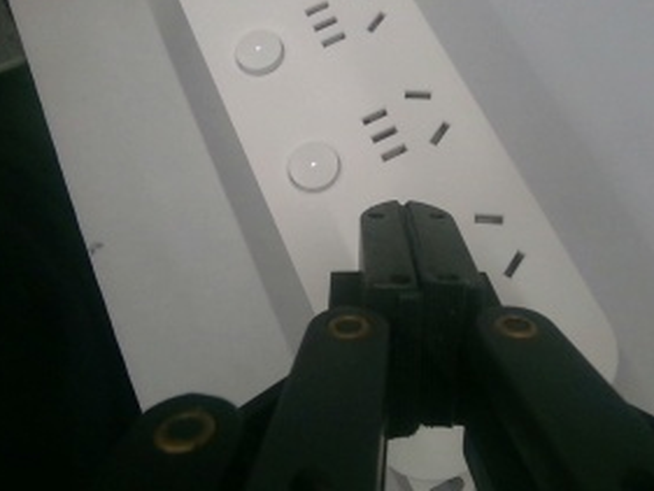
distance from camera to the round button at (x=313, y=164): 144mm.
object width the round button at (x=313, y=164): 14mm.
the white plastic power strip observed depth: 147mm.
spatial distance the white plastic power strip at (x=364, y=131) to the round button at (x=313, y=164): 18mm.
